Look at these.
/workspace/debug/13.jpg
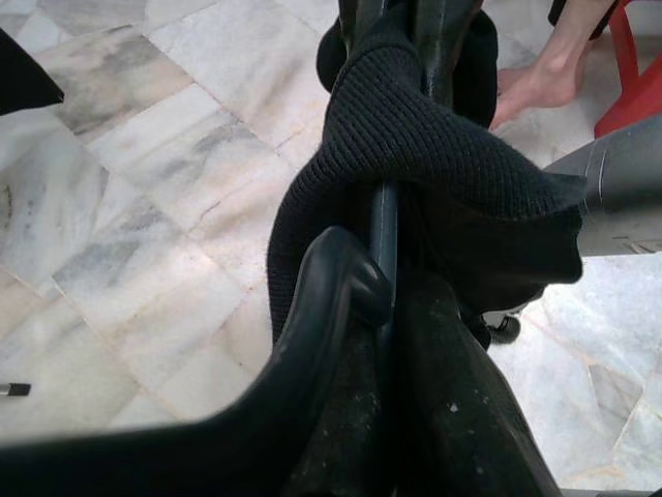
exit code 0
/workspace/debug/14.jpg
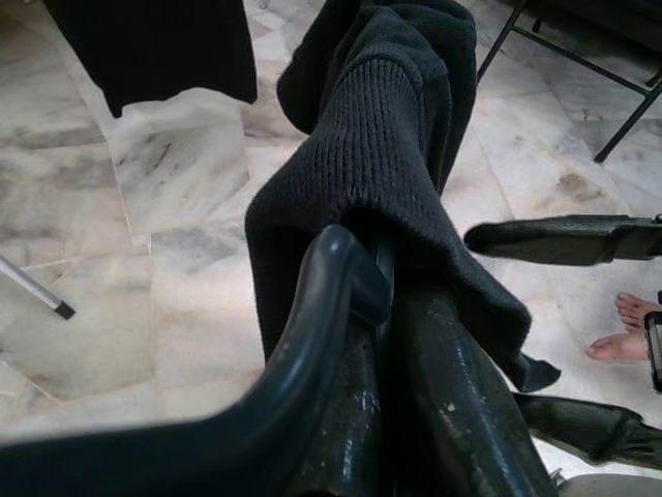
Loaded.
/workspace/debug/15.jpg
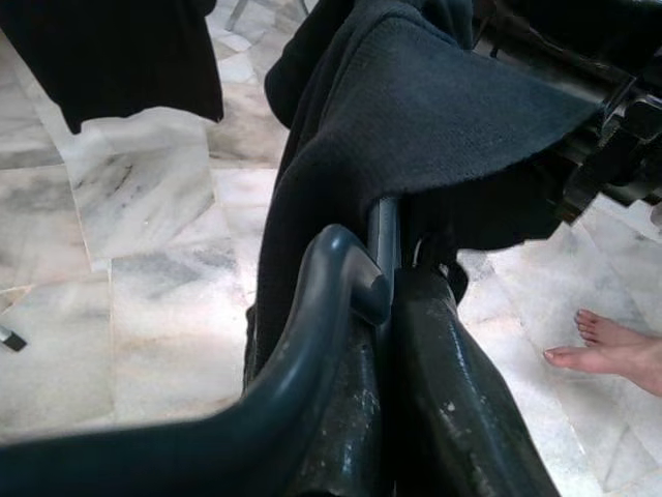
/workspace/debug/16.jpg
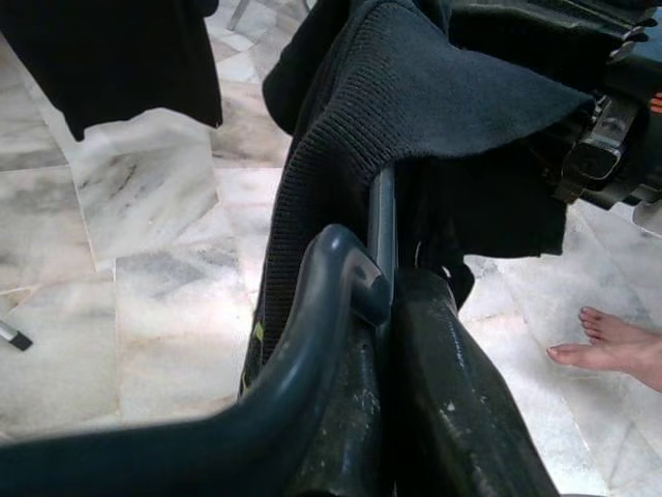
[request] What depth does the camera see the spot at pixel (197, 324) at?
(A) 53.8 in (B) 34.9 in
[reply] B
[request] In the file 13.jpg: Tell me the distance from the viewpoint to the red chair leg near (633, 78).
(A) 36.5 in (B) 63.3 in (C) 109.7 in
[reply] A
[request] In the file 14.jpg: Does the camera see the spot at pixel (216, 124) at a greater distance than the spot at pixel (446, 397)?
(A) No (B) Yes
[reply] B
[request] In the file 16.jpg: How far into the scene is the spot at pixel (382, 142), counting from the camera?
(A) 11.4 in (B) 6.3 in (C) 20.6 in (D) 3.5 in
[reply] D
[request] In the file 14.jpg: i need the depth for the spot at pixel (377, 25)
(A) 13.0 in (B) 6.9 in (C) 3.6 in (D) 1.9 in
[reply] B
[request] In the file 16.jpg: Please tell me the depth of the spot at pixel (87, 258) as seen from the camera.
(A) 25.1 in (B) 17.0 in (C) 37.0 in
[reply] C
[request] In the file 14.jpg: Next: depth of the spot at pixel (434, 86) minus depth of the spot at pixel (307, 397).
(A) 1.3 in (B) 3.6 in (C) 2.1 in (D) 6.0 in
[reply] B
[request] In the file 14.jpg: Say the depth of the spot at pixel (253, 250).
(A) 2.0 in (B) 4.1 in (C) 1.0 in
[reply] B
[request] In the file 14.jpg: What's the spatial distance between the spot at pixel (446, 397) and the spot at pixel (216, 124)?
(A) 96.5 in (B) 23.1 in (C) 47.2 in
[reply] C
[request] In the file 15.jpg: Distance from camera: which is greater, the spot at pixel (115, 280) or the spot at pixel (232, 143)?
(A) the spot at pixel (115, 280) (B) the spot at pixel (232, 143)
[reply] B
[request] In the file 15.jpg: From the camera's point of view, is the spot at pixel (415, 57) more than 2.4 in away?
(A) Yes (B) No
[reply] A
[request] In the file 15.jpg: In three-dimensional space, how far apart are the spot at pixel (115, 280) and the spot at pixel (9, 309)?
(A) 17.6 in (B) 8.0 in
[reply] B
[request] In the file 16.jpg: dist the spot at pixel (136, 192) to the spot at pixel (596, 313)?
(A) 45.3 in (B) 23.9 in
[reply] A
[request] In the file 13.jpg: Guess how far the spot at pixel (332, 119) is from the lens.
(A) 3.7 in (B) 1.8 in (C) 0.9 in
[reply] A
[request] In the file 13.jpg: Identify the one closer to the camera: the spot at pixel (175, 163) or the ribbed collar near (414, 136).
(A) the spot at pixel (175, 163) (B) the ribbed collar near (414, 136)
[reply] B
